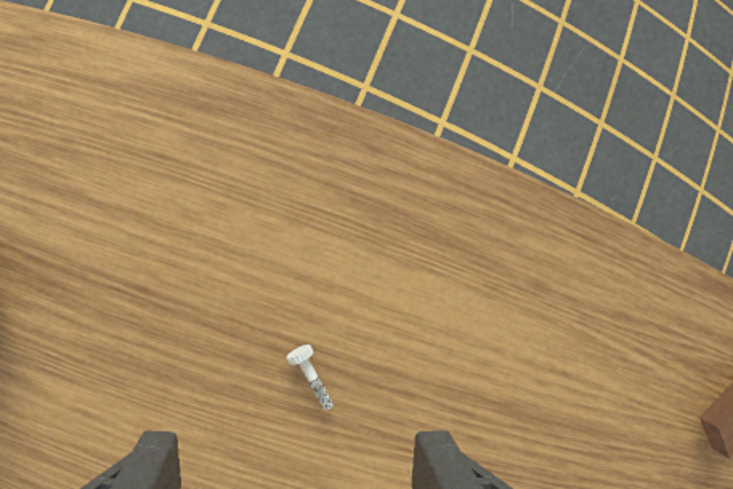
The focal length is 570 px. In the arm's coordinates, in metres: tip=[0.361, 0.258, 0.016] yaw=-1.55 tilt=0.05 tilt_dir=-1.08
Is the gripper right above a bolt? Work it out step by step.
Bolt: at (310, 372)
Where the gripper would land: (289, 386)
Gap right in the picture ≈ 0.008 m
Gap up in the picture ≈ 0.008 m
Picture right, in the arm's axes = (cos(yaw), sin(yaw)) = (cos(-1.55), sin(-1.55)) = (0.021, -1.000)
Picture up, in the arm's axes = (-sin(yaw), cos(yaw)) = (1.000, 0.021)
Move = gap right * picture right + gap up * picture up = 0.008 * (0.021, -1.000) + 0.008 * (1.000, 0.021) = (0.008, -0.008) m
New position = tip + move = (0.361, 0.258) + (0.008, -0.008) = (0.369, 0.250) m
Length of the move = sqrt(0.008^2 + (-0.008)^2) = 0.011 m
Lined up (within 0.02 m)? 0.011 < 0.02, so yes
